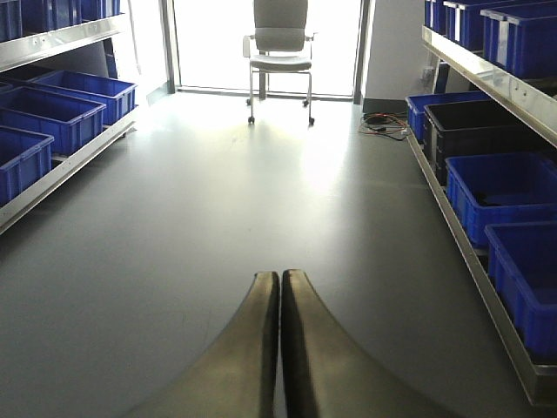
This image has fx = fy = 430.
pixel [408, 323] camera depth	4.7 feet
depth to pixel [374, 170]	8.5 feet
depth reading for pixel [424, 356]	4.3 feet
